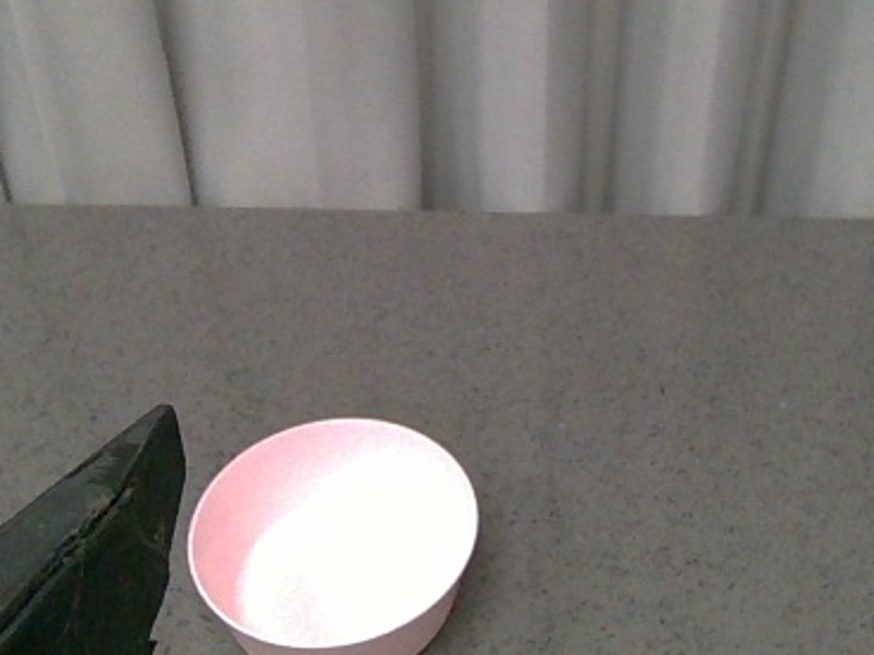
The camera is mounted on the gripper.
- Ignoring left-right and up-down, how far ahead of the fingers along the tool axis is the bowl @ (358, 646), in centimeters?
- ~15.2 centimeters
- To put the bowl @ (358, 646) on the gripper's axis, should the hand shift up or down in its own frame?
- Down
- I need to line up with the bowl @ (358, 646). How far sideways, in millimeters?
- Left 53 millimeters
